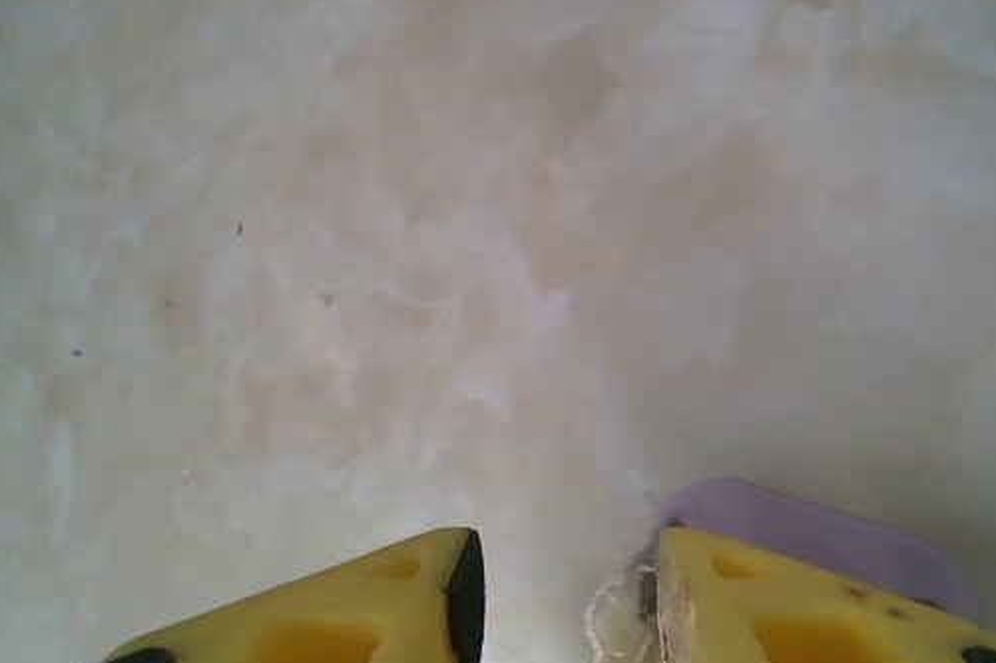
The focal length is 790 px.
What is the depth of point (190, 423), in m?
0.178
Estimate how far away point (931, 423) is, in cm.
12.7
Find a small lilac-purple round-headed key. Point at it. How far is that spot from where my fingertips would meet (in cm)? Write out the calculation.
Where the fingertips would meet: at (569, 567), depth ≈ 9.3 cm
Small lilac-purple round-headed key: at (879, 556), depth ≈ 12.2 cm
Ahead = object depth − fingertip depth = 12.2 − 9.3 = 2.9 cm
Right of the fingertips ≈ 4.9 cm
Down from the fingertips ≈ 1.0 cm
Straight-line distance = √(ahead² + right² + down²) = √(2.9² + 4.9² + 1.0²) = 5.8 cm
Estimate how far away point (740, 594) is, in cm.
7.2
